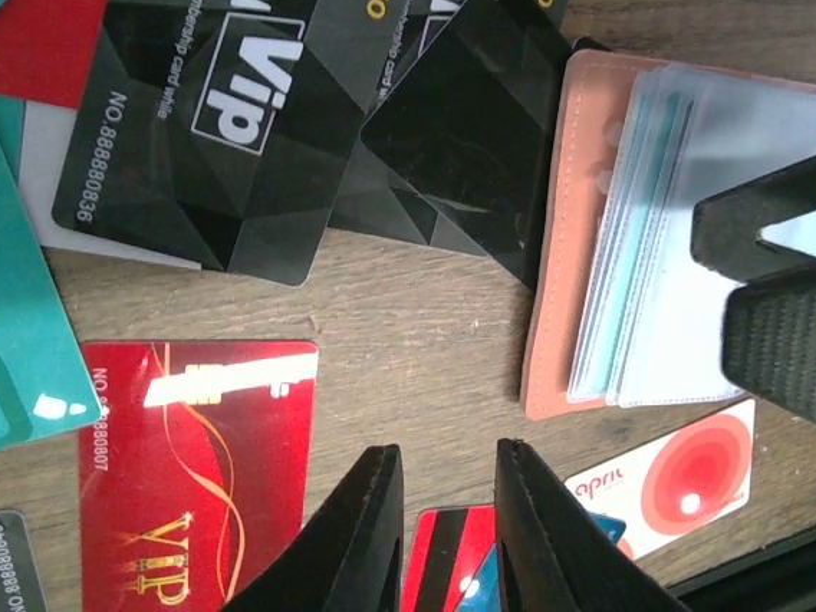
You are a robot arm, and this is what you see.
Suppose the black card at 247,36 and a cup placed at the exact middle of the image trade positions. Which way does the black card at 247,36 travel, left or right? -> right
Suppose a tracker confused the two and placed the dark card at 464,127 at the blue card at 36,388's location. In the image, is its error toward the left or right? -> left
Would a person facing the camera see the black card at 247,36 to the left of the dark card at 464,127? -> no
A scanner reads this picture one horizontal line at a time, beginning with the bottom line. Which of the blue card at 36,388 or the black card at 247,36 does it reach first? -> the blue card
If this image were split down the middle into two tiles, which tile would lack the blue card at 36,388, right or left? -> right
